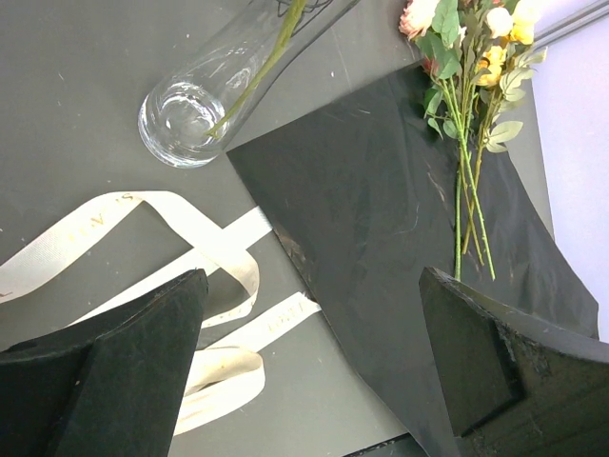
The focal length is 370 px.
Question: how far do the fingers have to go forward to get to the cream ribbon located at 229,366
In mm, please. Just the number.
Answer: 22

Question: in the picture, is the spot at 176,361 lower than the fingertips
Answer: yes

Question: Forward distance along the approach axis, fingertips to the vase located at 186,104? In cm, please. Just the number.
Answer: 19

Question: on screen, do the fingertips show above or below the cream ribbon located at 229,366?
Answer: above

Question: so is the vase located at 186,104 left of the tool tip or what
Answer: yes

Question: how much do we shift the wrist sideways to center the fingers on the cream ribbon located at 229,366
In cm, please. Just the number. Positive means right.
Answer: -6

